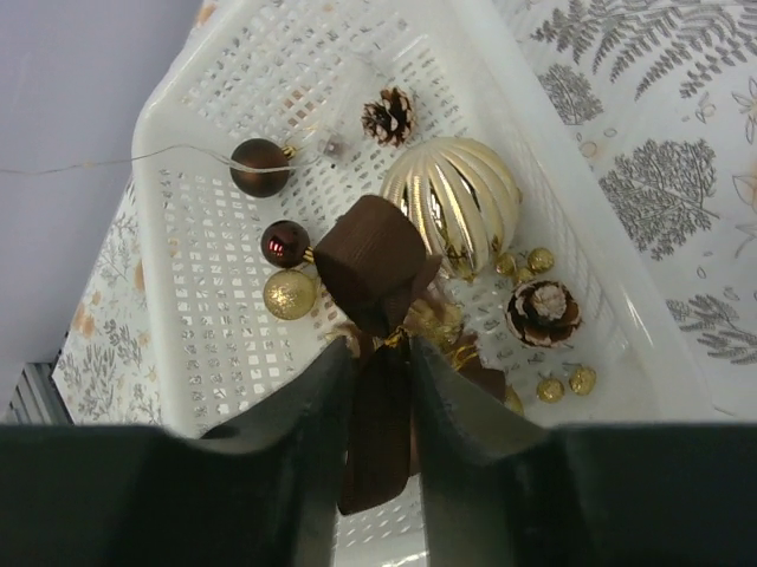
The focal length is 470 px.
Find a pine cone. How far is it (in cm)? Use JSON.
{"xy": [390, 117], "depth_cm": 30.5}
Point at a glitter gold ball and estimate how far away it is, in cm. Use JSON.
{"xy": [290, 294], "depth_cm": 33.2}
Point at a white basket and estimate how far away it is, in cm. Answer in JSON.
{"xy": [258, 76], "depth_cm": 34.6}
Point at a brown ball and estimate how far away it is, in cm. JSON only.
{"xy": [261, 154], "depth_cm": 36.3}
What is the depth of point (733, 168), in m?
0.222
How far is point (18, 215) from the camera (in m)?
0.588
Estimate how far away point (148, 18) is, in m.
0.579
